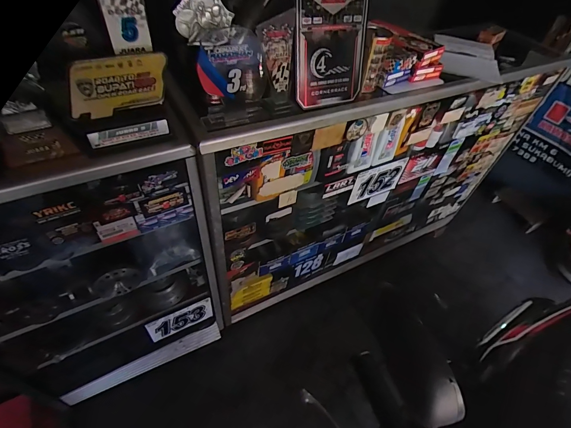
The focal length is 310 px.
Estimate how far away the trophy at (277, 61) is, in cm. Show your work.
Endpoints: (275, 15), (275, 114)
Real span ≈ 21.8 cm
Apparent span = 114 - 15 = 99 px
Depth = focal length × real span / apparent span = 310 × 21.8 / 99 = 68.3 cm
